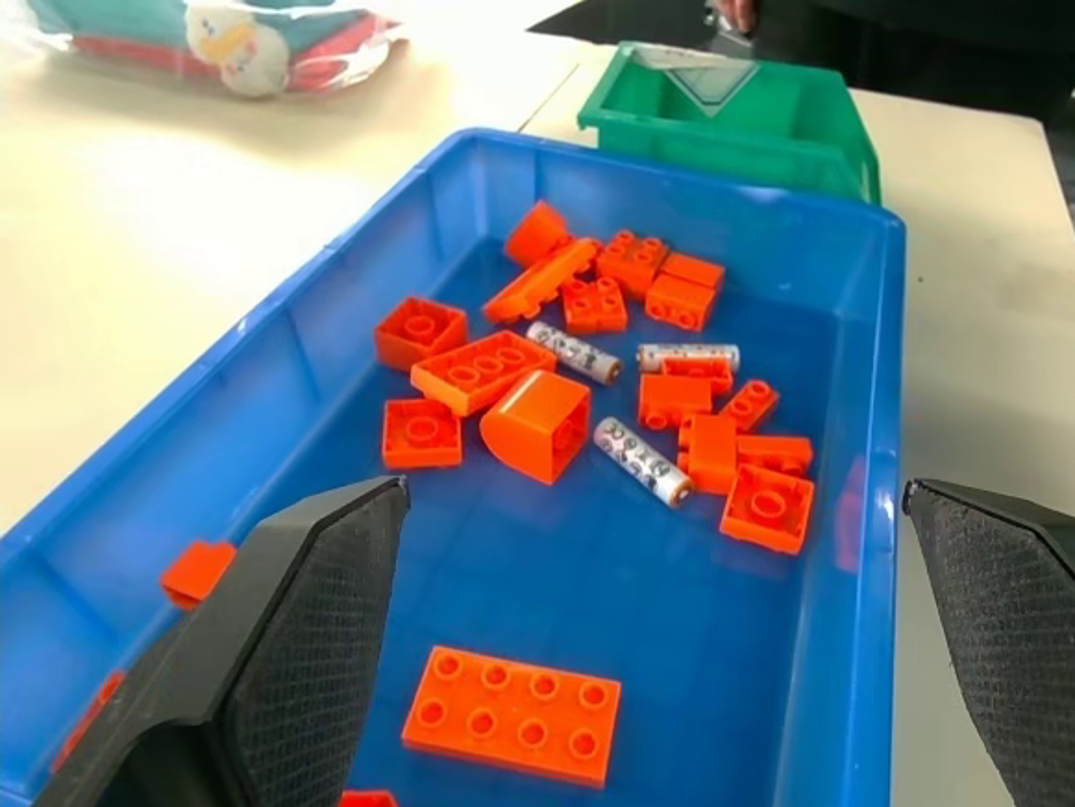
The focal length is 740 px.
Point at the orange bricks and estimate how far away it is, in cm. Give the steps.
Position in the image: (515, 700)
Opposite edges: (415, 694), (612, 735)
Size in pixels = √((612 - 415)² + (735 - 694)²) = 201 px
Real size ≈ 5.9 cm
Distance = focal length · real size / size in pixels = 740 · 5.9 / 201 = 21.7 cm
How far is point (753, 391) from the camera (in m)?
0.310
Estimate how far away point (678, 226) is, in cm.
36.9
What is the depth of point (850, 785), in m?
0.158
